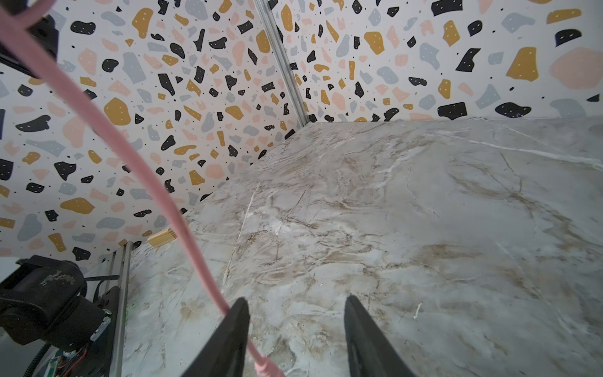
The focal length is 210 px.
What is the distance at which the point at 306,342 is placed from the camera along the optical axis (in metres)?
0.23

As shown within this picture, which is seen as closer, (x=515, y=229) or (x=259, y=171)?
(x=515, y=229)

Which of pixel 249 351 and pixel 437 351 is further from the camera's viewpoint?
pixel 249 351

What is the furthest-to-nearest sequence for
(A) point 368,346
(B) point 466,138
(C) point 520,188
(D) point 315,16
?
(D) point 315,16 > (B) point 466,138 > (C) point 520,188 > (A) point 368,346

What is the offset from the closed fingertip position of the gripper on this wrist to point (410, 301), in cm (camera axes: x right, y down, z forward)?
(12.1, 6.3, 12.8)

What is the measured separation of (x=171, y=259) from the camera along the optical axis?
467mm

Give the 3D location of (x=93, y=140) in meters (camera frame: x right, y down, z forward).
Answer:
(-0.536, -0.113, 0.558)

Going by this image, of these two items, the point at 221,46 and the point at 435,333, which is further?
the point at 221,46

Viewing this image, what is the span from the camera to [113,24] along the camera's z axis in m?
0.54

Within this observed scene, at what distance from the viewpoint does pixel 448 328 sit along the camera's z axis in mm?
193

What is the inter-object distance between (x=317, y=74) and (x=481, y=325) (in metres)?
0.72

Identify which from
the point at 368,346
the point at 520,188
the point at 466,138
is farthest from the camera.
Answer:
the point at 466,138

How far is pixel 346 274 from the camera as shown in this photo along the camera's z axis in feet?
0.90

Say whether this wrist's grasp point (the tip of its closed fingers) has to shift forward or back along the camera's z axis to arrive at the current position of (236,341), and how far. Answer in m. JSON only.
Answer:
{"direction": "back", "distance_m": 0.019}

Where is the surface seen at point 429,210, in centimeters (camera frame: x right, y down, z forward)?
(18.9, 3.1, 30.1)

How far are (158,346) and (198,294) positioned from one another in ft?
0.25

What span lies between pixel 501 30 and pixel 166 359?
2.323ft

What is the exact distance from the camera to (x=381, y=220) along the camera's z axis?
0.32 meters

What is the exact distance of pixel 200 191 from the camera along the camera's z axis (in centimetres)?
72.9

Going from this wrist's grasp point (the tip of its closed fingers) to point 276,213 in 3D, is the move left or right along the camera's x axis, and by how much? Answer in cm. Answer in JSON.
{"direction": "left", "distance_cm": 4.1}

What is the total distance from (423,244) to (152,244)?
1.935 ft

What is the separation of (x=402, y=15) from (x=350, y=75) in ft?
0.62

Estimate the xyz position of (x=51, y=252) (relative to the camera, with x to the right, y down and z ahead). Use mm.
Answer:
(-637, 160, 549)

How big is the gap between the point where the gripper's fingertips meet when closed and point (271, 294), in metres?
0.22

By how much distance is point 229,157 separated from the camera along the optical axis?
762mm

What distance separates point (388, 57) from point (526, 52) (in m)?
0.25

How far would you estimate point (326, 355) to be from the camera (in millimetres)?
215
